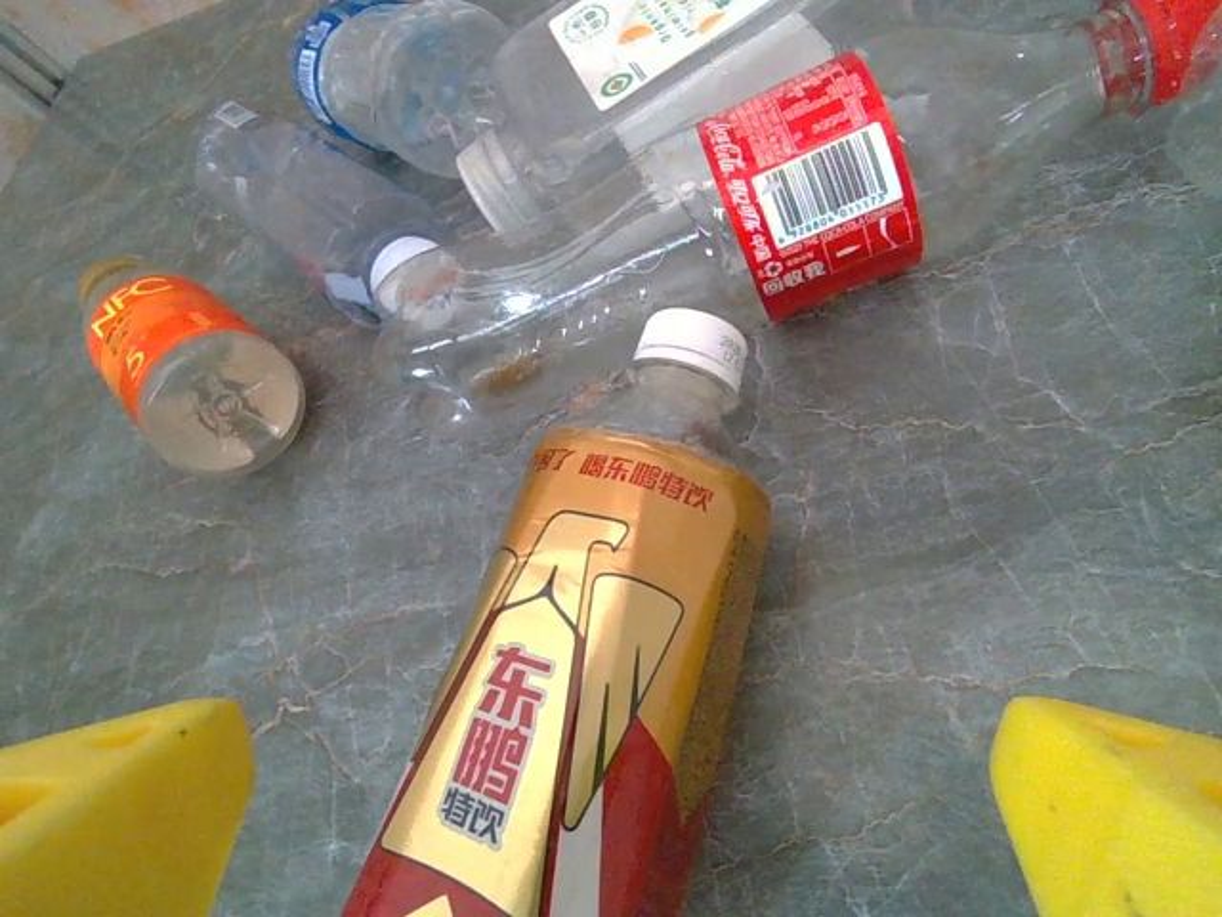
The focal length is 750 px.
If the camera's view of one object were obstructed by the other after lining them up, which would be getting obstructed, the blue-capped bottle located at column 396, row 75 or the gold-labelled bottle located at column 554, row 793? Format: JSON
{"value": "the blue-capped bottle"}
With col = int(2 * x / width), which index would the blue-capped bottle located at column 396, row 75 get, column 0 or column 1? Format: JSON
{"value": "column 0"}
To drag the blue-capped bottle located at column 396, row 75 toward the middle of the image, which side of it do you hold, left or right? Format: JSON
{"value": "right"}
